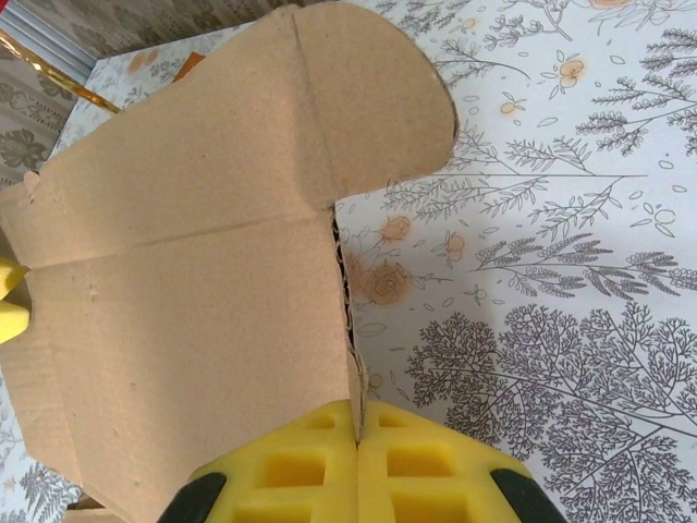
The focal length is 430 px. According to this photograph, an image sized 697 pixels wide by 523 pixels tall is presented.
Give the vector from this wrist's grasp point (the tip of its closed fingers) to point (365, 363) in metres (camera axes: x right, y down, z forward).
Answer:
(0.007, 0.029, 0.177)

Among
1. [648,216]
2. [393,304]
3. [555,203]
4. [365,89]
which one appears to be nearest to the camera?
[365,89]

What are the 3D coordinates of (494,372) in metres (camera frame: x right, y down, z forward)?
(0.077, 0.060, 0.228)

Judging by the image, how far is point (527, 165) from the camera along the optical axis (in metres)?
0.257

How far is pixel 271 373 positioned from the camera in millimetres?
137

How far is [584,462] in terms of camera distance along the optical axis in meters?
0.195

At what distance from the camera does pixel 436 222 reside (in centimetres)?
27.7

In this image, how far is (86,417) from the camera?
25.1 centimetres

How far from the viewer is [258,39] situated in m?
0.103

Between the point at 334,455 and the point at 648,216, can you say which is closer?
the point at 334,455

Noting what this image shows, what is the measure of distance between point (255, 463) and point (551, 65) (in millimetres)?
296

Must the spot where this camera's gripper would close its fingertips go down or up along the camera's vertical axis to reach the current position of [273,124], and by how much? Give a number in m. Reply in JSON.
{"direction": "up", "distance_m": 0.071}

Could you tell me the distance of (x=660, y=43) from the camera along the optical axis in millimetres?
241

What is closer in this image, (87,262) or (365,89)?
(365,89)

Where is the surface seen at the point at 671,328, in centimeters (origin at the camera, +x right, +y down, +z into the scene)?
(14.8, 3.1, 19.5)

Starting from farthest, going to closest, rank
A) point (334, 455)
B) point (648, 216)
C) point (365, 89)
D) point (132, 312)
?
point (648, 216) > point (132, 312) > point (365, 89) > point (334, 455)

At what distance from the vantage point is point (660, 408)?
0.187m

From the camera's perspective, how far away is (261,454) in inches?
2.72

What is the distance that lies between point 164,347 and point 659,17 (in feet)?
1.052

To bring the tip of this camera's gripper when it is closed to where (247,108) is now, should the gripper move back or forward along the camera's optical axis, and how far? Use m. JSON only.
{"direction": "forward", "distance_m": 0.019}

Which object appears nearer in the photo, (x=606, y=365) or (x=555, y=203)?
(x=606, y=365)

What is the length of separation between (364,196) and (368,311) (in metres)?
0.088

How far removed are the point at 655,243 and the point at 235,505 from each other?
23.0 cm

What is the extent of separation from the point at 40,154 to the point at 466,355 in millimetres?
815

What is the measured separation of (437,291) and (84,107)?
0.682 metres

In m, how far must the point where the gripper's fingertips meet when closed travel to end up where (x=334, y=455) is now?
0.026

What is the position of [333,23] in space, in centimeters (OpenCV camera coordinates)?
(-0.4, -5.1, 9.2)
